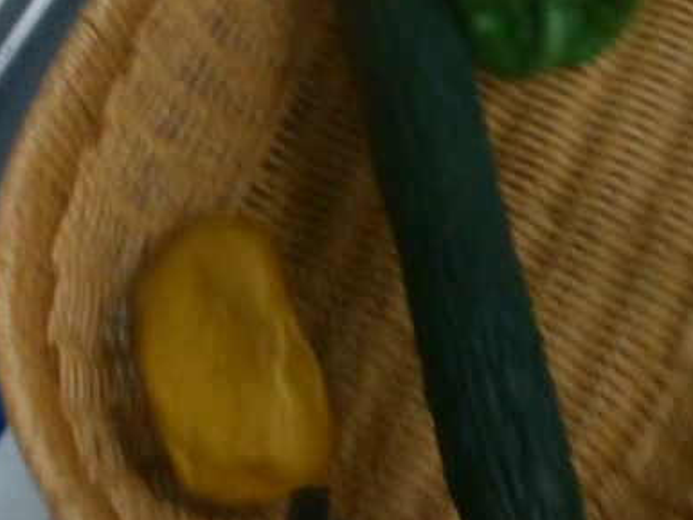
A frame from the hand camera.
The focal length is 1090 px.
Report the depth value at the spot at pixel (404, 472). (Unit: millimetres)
345 millimetres.
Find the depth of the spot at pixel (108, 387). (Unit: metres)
0.333 metres.
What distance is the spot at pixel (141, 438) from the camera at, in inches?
13.1 inches.
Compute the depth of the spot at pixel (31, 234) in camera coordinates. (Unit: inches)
12.6 inches.
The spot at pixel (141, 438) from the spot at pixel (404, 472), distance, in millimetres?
83 millimetres.
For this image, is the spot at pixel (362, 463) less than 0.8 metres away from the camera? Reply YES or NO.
YES.
